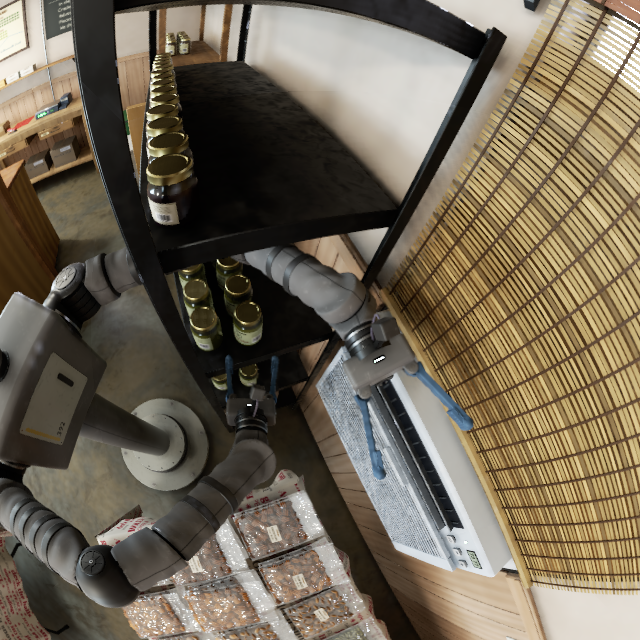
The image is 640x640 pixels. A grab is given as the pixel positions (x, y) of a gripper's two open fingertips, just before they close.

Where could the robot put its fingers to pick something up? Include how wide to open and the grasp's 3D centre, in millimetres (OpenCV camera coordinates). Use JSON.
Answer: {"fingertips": [[139, 193], [204, 178]], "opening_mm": 88, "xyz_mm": [-188, -172, 312]}

